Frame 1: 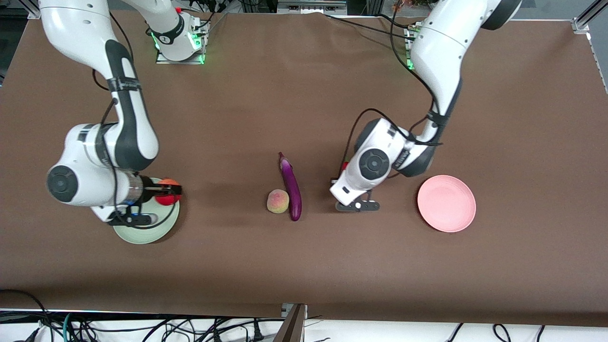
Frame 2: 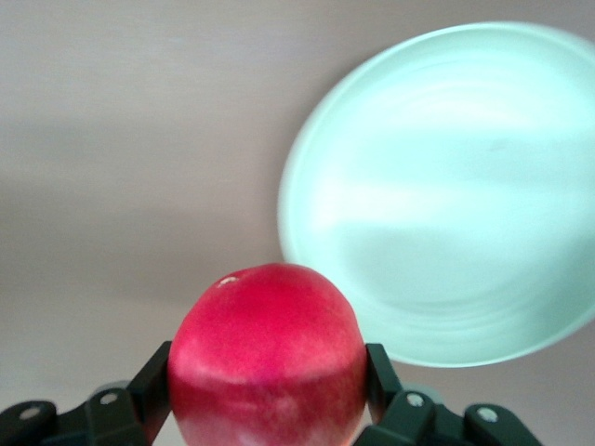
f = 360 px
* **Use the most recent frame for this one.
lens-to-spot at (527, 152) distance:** 23.1 cm
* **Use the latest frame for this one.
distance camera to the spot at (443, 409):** 11.2 cm
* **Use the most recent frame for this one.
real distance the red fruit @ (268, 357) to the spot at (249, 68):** 19.4 cm
